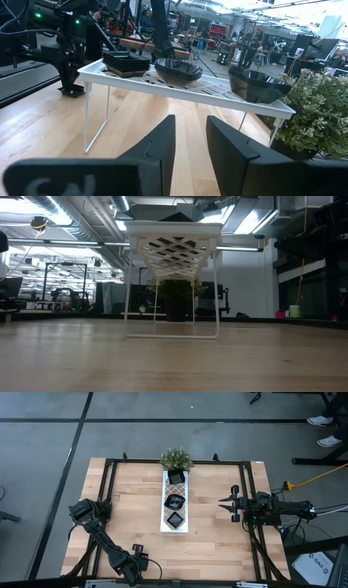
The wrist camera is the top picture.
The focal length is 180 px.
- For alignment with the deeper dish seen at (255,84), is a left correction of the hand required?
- No
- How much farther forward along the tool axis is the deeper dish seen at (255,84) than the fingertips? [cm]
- About 17.9 cm
